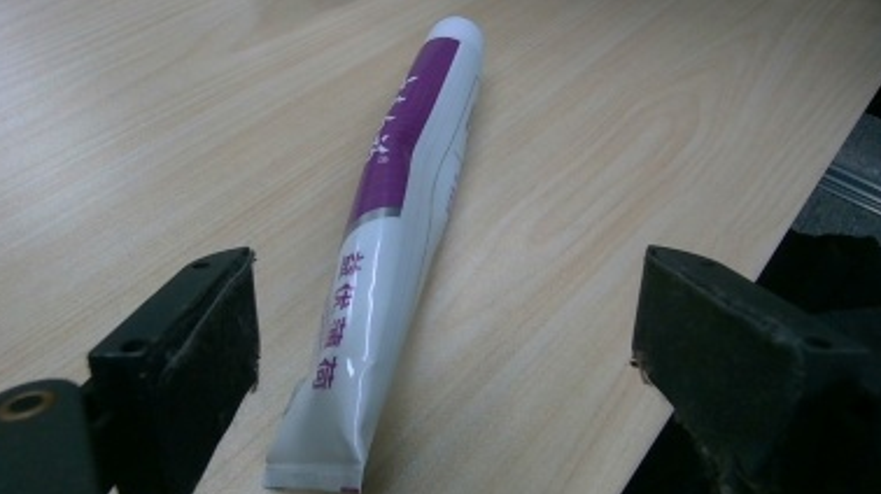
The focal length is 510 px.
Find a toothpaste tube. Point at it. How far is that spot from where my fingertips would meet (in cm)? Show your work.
Where the fingertips would meet: pixel (453, 266), depth: about 11.2 cm
Toothpaste tube: pixel (399, 227), depth: about 14.7 cm
Ahead = object depth - fingertip depth = 14.7 - 11.2 = 3.5 cm
Right of the fingertips: about -1.2 cm
Down from the fingertips: about -0.9 cm
Total distance = sqrt(ahead^2 + right^2 + down^2) = sqrt(3.5^2 + (-1.2)^2 + (-0.9)^2) = 3.8 cm
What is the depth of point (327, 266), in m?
0.172
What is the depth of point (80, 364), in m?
0.148
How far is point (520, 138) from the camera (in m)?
0.215
